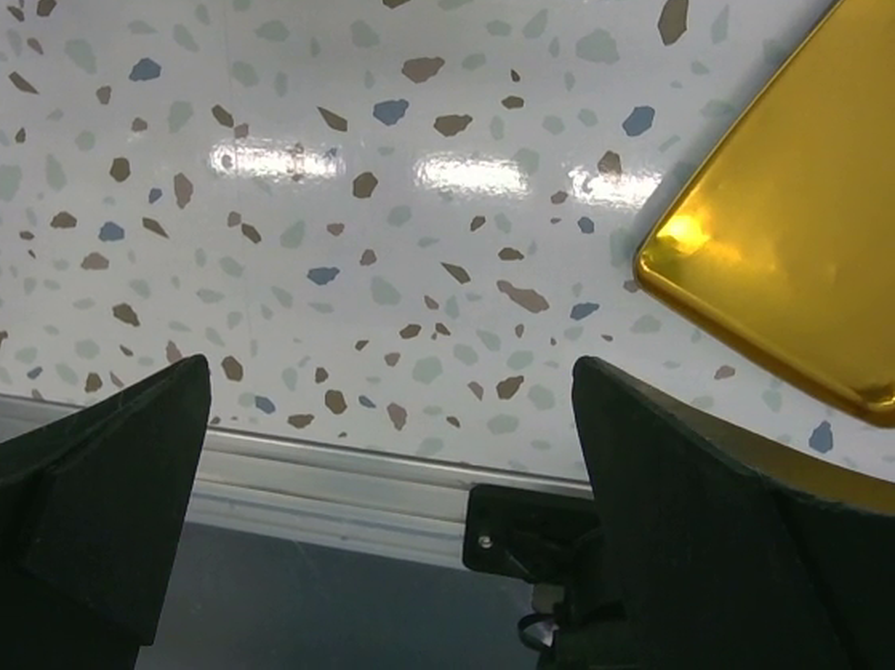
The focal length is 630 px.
Input: From the camera's view, the space between the gold lid near x=791, y=272 and the metal rail near x=351, y=478 lies on which side of the metal rail near x=351, y=478, right or left?
A. left
B. right
Output: B
Input: If the gold lid near x=791, y=272 slid into the metal rail near x=351, y=478, which way would the metal rail near x=351, y=478 get knocked from the camera's view, left or right?
A. right
B. left
Output: B
